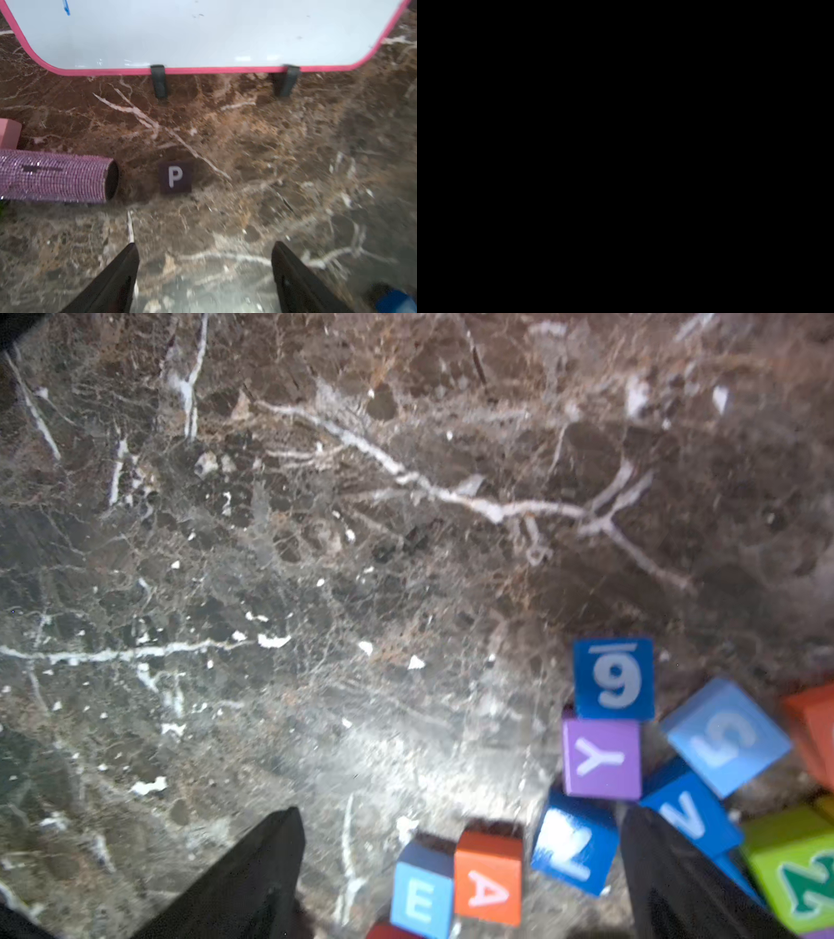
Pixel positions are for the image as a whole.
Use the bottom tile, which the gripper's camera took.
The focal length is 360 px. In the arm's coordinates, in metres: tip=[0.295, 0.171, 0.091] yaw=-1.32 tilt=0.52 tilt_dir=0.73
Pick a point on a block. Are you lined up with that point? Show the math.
Block: pixel (488, 879)
Going straight down, the gripper lands at: (503, 734)
Offset right in the image ≈ -0.003 m
Offset up in the image ≈ -0.058 m
Image right, in the arm's axes = (cos(yaw), sin(yaw)) = (cos(-1.32), sin(-1.32)) = (0.248, -0.969)
Image up, in the arm's axes = (-sin(yaw), cos(yaw)) = (0.969, 0.248)
Move = offset right × image right + offset up × image up = -0.003 × (0.248, -0.969) + (-0.058) × (0.969, 0.248) = (-0.057, -0.011) m
Target = tip + move = (0.295, 0.171) + (-0.057, -0.011) = (0.238, 0.160) m
Length of the move = √((-0.057)² + (-0.011)²) = 0.058 m
Lined up (within 0.02 m)? 0.058 ≥ 0.02, so no
